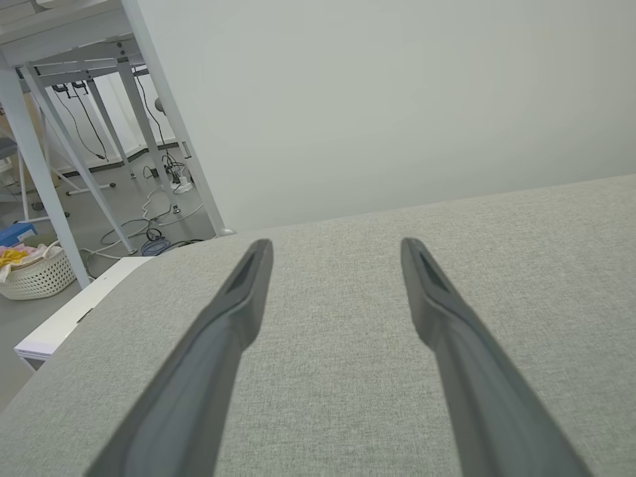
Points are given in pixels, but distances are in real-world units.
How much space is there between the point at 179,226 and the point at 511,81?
1.40 m

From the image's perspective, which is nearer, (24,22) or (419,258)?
(419,258)

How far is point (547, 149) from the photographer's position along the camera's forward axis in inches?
23.56

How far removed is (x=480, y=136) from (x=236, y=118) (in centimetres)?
47.1

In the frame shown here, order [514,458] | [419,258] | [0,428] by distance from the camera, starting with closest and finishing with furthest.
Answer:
[514,458]
[419,258]
[0,428]

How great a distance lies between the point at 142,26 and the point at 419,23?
1.573 feet

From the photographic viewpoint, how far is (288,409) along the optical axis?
0.22 metres

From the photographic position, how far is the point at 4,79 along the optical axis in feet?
2.53

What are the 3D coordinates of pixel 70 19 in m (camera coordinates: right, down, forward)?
(-0.535, -0.473, 0.660)

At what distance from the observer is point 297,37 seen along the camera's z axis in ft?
1.76

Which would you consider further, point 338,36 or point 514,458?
point 338,36

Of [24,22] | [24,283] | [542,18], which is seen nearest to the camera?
[542,18]

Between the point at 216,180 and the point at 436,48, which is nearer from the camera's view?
the point at 436,48

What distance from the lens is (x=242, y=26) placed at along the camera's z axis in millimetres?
535

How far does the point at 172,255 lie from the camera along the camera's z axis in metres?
0.49

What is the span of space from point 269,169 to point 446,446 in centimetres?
58.5

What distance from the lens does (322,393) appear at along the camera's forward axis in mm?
227

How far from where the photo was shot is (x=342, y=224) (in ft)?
1.42

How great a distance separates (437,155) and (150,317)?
558 millimetres

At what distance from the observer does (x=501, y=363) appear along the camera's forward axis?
0.06 meters

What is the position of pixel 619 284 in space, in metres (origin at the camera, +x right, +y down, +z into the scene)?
(0.236, 0.036, 0.243)

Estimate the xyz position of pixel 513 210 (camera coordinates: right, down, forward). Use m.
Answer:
(0.231, -0.033, 0.373)

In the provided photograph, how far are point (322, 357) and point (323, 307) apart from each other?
0.05m
